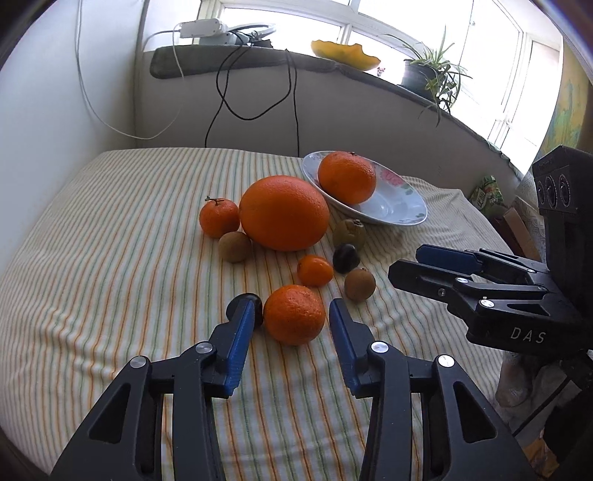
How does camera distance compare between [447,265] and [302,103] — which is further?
[302,103]

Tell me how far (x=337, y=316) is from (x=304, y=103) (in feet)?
1.67

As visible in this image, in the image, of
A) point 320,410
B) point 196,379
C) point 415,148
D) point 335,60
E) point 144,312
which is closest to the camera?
point 196,379

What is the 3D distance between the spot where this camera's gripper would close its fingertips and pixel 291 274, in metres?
0.06

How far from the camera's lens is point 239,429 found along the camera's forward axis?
0.306 ft

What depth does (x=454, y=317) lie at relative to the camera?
180 millimetres

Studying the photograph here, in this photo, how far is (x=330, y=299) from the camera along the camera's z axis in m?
0.17

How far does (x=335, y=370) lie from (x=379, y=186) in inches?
10.96

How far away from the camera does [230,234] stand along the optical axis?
0.18m

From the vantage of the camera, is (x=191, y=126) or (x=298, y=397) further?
(x=191, y=126)

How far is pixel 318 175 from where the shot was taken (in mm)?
263

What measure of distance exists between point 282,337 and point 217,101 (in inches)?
19.74

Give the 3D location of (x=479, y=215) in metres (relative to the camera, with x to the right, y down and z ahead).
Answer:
(0.423, -0.069, 0.383)

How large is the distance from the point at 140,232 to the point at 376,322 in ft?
0.73

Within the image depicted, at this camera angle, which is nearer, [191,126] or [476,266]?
[476,266]

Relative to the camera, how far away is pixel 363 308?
17.2 centimetres

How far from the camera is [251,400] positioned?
4.26 inches

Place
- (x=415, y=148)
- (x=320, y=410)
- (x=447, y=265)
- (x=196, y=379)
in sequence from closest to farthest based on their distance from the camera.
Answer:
(x=196, y=379) → (x=320, y=410) → (x=447, y=265) → (x=415, y=148)

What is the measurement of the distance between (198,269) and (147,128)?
48.0 centimetres

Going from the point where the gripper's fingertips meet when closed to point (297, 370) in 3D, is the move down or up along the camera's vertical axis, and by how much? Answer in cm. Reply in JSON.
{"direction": "down", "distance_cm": 4.3}

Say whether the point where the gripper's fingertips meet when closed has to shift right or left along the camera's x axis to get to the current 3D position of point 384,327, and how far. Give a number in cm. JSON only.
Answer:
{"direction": "right", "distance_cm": 7.3}

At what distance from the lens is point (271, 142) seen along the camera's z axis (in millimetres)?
516

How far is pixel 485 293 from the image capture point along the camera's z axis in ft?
0.26

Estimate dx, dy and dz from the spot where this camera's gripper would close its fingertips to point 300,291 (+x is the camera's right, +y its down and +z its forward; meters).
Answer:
(0.005, -0.008, 0.004)

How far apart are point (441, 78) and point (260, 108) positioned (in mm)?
469

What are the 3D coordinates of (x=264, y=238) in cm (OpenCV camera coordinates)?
(-2.2, -0.6, 17.6)

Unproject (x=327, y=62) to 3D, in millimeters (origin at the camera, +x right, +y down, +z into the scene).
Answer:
(79, -412, 384)
